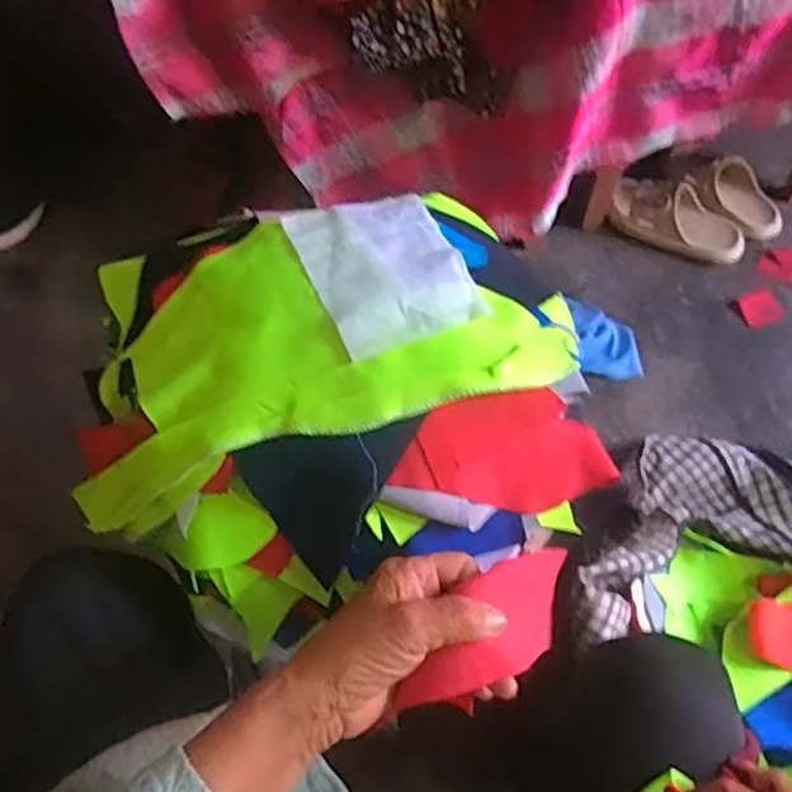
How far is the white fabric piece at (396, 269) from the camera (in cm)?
50.8
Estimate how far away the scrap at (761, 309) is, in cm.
106.1
